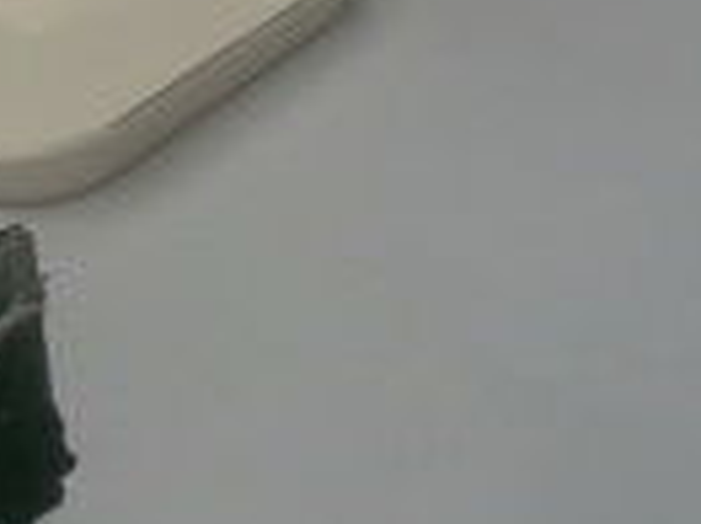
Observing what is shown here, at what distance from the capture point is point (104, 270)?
265 mm

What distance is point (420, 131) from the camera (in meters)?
0.303

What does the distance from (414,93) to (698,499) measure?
0.150 metres

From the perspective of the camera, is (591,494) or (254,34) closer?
(591,494)

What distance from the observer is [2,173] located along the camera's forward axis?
0.899ft

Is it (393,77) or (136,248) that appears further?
(393,77)

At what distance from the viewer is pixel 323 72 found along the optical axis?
0.328 m

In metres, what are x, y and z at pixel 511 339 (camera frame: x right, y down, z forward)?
(0.034, 0.016, 0.240)

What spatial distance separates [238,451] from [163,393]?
0.022m

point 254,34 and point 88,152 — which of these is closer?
point 88,152

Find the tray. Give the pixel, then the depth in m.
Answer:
[56,56], 0.338 m

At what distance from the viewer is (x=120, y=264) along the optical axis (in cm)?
26.7

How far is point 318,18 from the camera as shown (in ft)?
1.101

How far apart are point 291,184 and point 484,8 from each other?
10.6 centimetres

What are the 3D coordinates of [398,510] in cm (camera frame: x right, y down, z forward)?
(0.9, 4.4, 20.9)

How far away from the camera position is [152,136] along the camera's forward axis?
0.966ft

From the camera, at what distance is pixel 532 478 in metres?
0.212
